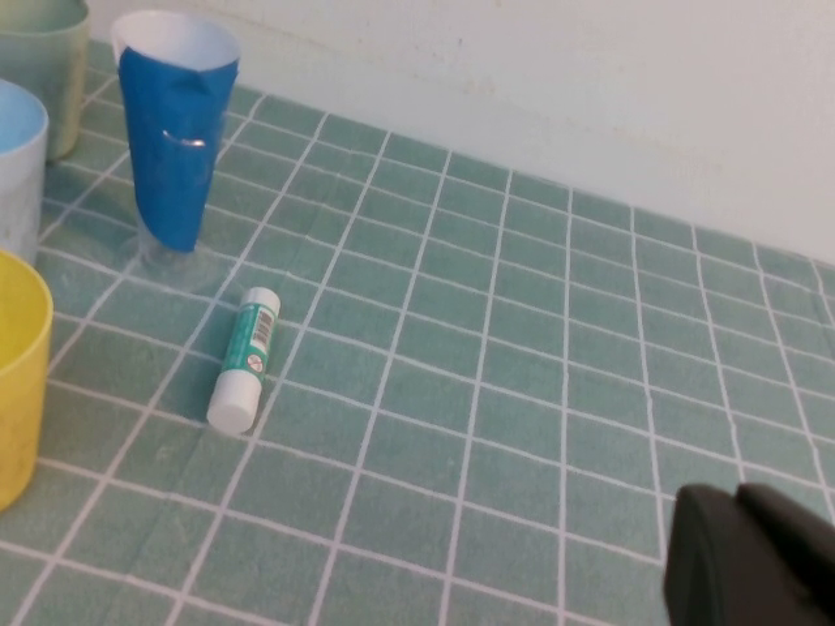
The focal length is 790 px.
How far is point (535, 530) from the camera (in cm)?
36.1
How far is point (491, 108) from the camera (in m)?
0.599
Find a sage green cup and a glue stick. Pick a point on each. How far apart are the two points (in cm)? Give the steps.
Sage green cup: at (35, 35), depth ≈ 40.9 cm
Glue stick: at (232, 407), depth ≈ 34.8 cm
Gap in the image plane ≈ 21.8 cm
Depth gap = 40.9 − 34.8 = 6.1 cm
Distance = √(gap in the image plane² + depth gap²) = √(21.8² + 6.1²) = 22.6 cm
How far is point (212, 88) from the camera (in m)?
0.347
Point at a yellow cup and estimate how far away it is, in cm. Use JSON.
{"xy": [24, 292], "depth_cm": 28.1}
